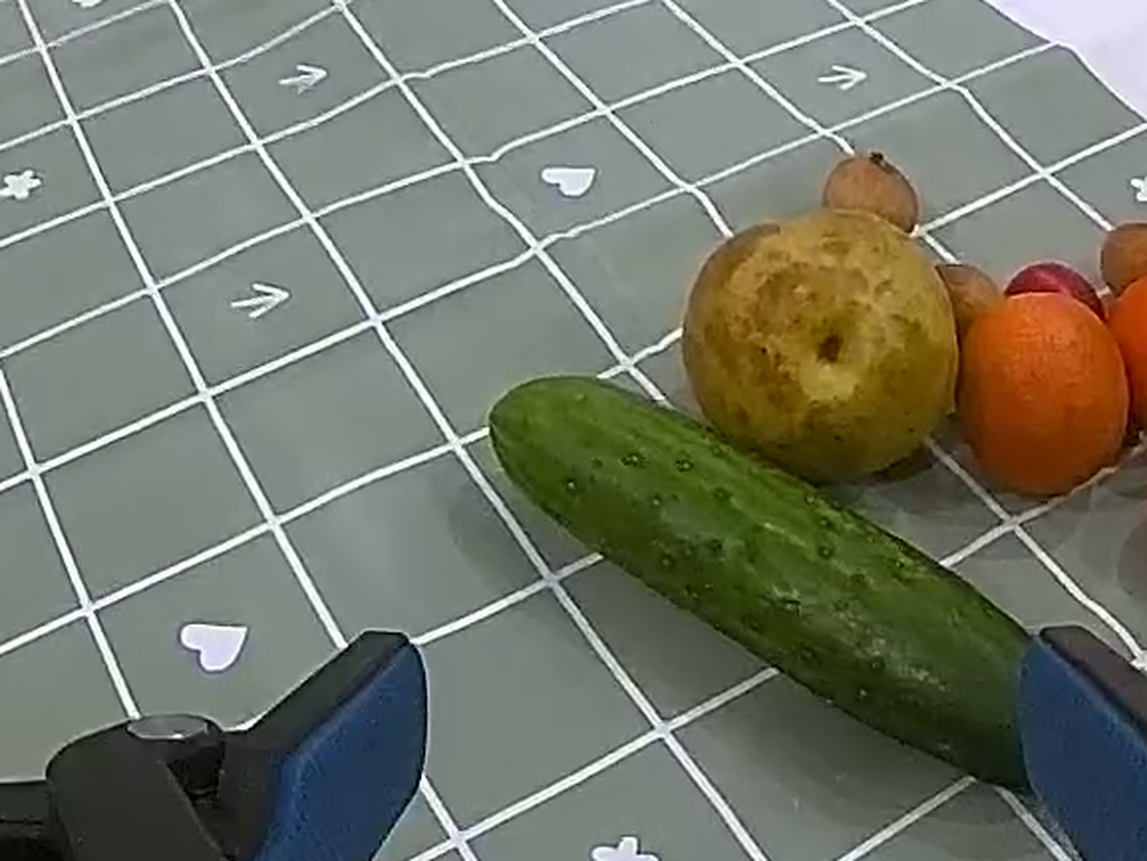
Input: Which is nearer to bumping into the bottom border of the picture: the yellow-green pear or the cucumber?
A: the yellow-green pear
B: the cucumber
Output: B
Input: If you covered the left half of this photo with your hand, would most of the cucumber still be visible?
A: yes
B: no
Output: A
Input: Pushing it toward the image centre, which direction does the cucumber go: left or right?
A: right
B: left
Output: B
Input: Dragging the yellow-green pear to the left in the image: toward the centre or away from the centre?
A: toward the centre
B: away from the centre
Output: A
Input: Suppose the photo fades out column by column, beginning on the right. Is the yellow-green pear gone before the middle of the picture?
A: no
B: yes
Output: B
